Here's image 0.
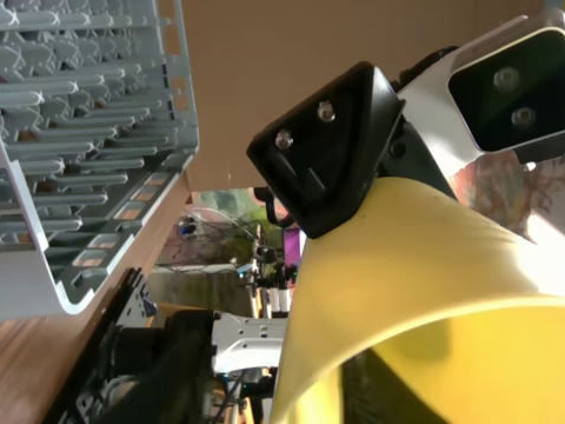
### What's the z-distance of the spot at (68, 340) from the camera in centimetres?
44.6 cm

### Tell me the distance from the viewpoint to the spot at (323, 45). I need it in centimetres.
85.6 cm

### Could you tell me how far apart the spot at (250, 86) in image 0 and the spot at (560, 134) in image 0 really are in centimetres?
81.2 cm

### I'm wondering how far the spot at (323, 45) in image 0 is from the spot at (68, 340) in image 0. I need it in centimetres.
75.1 cm

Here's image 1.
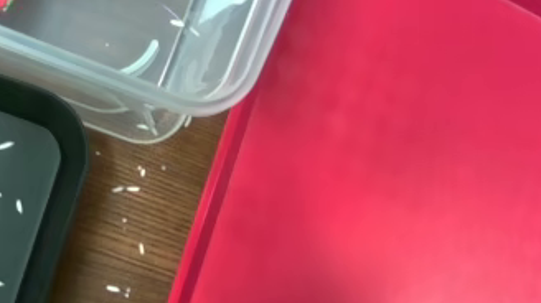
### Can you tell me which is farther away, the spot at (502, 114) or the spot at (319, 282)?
the spot at (502, 114)

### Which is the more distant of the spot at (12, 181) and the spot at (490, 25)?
the spot at (490, 25)

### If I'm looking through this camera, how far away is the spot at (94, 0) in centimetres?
24.5 cm

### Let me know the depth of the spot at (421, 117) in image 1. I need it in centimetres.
31.8 cm

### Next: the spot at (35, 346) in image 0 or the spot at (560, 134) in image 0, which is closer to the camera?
the spot at (560, 134) in image 0

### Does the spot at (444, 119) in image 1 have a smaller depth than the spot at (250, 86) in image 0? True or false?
true

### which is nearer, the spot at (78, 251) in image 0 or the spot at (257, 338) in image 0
the spot at (78, 251) in image 0

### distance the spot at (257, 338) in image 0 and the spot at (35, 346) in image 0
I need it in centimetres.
24.1 cm

